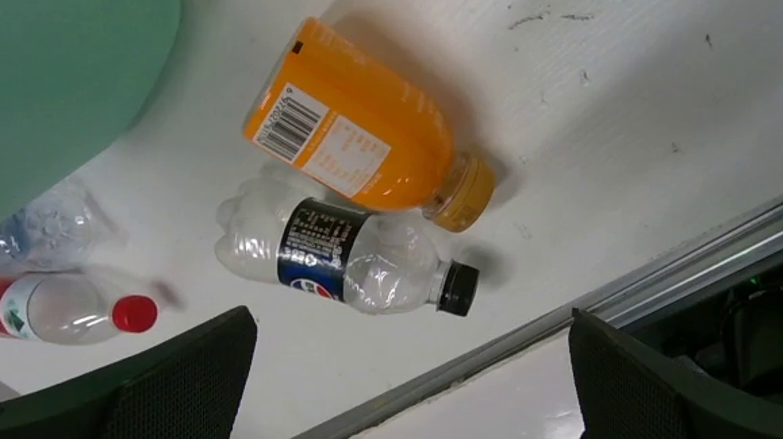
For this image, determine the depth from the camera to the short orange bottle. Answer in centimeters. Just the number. 21.8
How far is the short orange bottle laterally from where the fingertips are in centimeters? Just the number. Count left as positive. +3.5
